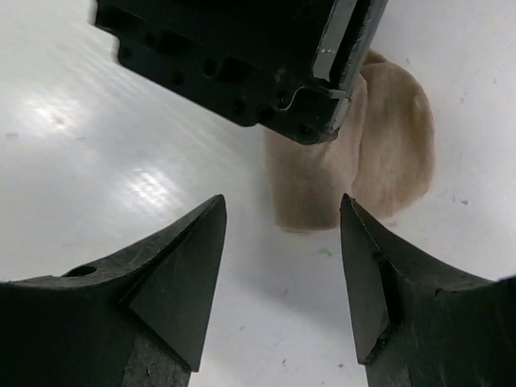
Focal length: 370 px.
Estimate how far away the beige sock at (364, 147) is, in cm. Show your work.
True span ≈ 9.1 cm
Endpoints: (275, 215), (426, 100)
Apparent span = sqrt((426 - 275)^2 + (215 - 100)^2) = 190 px
Depth = focal length * true span / apparent span = 370 * 9.1 / 190 = 17.7 cm
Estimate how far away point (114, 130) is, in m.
0.19
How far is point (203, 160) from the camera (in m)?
0.19
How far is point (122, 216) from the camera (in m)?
0.19
